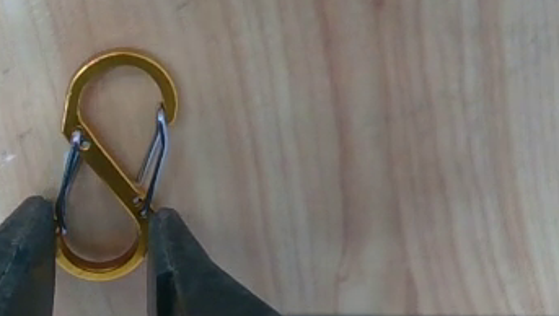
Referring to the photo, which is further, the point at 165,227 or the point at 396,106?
the point at 396,106

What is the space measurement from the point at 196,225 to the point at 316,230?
27 millimetres

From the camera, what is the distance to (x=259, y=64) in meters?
0.14

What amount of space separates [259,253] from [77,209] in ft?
0.14

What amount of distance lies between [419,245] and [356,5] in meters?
0.06

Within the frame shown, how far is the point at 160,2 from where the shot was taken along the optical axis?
0.438ft

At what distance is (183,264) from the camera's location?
107mm

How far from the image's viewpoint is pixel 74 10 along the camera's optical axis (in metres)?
0.13

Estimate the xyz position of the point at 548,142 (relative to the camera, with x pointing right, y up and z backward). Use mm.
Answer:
(56, 4, -165)

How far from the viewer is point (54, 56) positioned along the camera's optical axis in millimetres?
132

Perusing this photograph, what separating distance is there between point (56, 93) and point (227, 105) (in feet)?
0.12

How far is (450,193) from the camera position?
0.540ft

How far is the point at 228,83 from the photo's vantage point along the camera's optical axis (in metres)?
0.14

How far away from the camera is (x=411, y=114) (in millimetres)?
155

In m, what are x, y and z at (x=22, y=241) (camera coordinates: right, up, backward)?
(-0.044, -0.015, -0.115)

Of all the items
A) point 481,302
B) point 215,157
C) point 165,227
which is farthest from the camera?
point 481,302

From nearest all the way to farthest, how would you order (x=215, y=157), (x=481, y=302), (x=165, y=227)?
1. (x=165, y=227)
2. (x=215, y=157)
3. (x=481, y=302)

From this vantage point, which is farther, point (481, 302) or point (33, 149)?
point (481, 302)

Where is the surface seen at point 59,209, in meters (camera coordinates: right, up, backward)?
(-0.047, -0.011, -0.144)

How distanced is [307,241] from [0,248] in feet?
0.24

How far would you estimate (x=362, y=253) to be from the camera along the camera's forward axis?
16.6cm

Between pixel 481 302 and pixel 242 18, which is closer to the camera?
pixel 242 18

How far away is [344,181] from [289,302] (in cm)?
3.2
